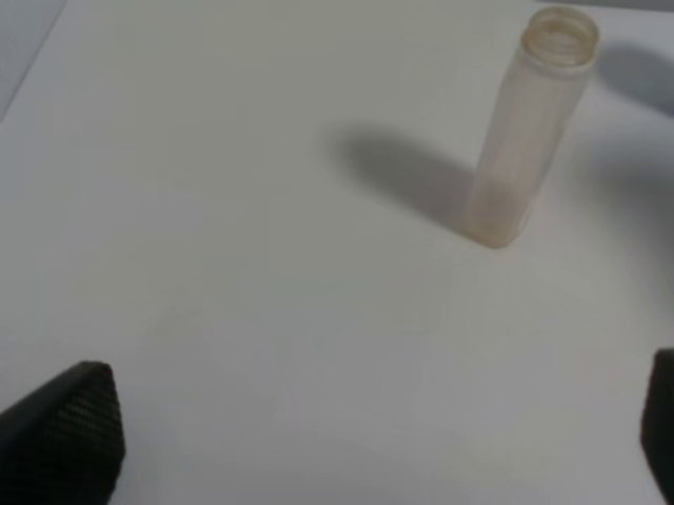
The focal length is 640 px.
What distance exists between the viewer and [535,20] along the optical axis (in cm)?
32.3

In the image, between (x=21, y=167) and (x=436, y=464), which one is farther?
(x=21, y=167)

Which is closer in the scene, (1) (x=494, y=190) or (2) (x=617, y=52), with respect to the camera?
(1) (x=494, y=190)

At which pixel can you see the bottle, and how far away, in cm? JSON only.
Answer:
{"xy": [532, 126], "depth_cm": 34.1}

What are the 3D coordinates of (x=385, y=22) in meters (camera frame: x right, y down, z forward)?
(0.043, -0.197, 0.560)

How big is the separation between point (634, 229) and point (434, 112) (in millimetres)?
167

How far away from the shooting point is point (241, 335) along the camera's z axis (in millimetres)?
377

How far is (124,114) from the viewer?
1.603ft

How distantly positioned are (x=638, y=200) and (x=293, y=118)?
0.833 feet

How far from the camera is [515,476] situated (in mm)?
329

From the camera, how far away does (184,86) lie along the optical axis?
1.665 feet

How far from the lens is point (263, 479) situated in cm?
32.4

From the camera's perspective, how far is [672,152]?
0.473 meters

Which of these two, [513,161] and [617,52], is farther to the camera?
[617,52]

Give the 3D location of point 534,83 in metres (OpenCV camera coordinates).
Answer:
(0.099, -0.082, 0.321)

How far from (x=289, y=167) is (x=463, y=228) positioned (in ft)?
0.430

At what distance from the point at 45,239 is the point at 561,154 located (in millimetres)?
363

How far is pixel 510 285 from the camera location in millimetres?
404
